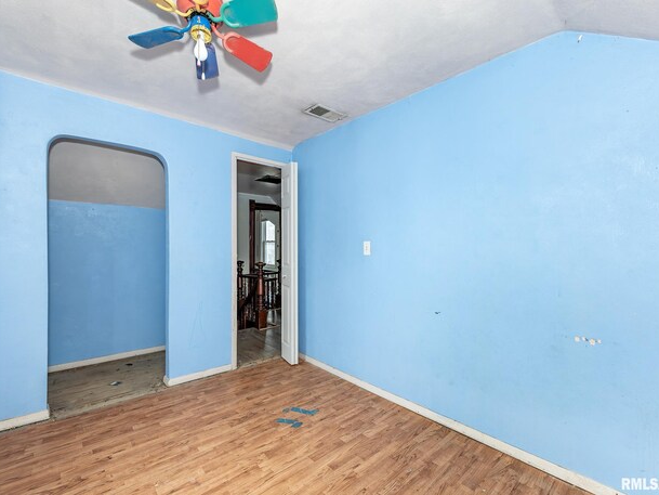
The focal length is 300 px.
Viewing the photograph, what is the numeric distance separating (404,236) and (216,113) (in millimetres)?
2237

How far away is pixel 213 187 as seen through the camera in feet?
11.0

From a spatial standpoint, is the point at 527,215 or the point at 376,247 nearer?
the point at 527,215

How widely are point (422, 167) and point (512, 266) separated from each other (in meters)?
1.08

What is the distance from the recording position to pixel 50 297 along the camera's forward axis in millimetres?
3400

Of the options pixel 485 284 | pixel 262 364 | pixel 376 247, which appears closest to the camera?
pixel 485 284

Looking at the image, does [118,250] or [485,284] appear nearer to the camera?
[485,284]

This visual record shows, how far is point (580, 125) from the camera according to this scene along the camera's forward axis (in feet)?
5.93

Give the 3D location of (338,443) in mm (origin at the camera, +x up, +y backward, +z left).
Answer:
(-1429, -2168, -61)

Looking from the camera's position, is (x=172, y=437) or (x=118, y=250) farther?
(x=118, y=250)

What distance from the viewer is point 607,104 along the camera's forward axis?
67.7 inches

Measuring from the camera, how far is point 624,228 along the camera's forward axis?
65.6 inches

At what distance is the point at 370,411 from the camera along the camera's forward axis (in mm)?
2635

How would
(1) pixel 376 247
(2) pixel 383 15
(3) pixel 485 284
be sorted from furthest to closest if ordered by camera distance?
(1) pixel 376 247 > (3) pixel 485 284 > (2) pixel 383 15

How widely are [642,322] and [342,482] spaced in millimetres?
1909

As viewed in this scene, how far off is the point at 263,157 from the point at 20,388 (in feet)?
10.3

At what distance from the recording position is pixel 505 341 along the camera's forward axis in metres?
2.09

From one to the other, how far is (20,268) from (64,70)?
5.20 ft

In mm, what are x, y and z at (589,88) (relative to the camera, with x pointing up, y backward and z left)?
(944, -1780, -1538)

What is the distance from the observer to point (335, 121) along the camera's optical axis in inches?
128

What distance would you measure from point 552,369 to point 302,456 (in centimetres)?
173

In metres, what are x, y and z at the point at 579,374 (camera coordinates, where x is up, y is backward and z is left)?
(-0.76, -1.80, -1.50)

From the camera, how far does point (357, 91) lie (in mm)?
2585
